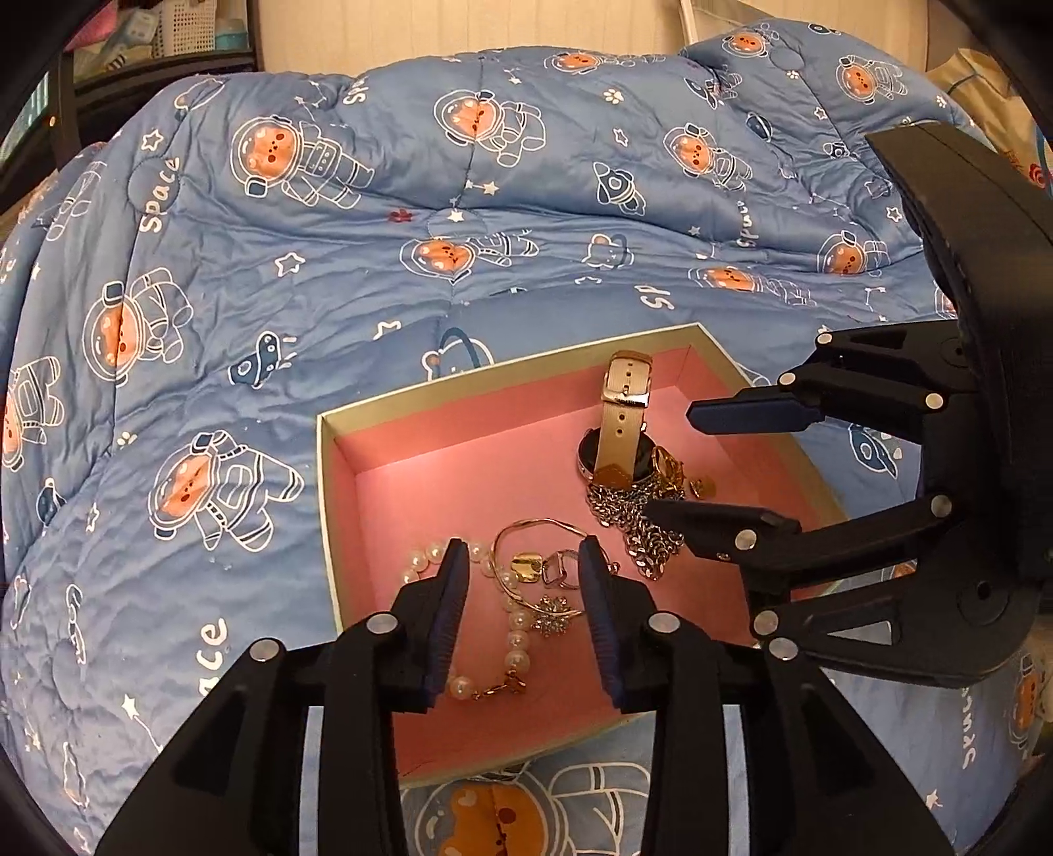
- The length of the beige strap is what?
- 0.06m or so.
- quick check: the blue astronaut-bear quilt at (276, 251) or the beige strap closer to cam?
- The beige strap is closest.
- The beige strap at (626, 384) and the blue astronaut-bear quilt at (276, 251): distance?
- Around 0.31m.
